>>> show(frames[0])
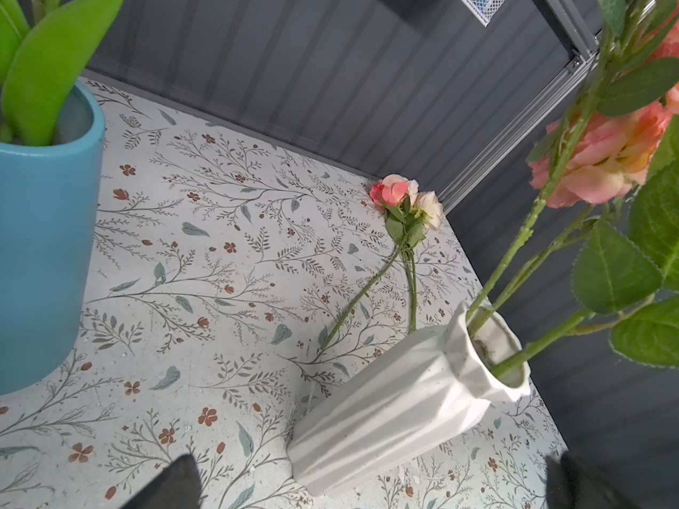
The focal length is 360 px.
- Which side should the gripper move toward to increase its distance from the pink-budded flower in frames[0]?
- left
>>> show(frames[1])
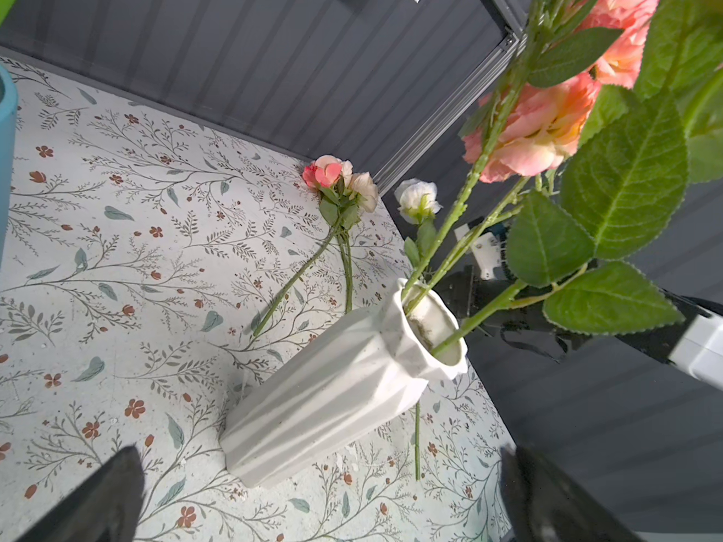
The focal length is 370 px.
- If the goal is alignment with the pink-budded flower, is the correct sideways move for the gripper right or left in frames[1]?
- right
